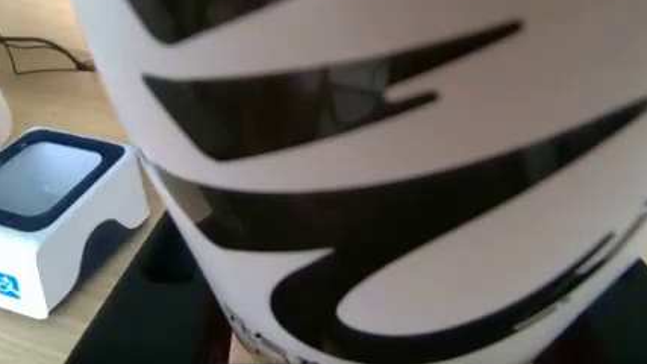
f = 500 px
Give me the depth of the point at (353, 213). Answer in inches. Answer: 2.0 inches.
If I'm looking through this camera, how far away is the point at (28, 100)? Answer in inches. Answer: That's 21.1 inches.
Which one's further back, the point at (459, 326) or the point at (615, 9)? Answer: Probably the point at (459, 326).
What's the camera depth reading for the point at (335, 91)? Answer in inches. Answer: It's 1.7 inches away.
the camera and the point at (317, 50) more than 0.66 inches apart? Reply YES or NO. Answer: YES
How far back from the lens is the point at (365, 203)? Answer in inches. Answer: It's roughly 2.0 inches from the lens.
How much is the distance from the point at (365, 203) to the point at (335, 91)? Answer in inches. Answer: 0.5 inches
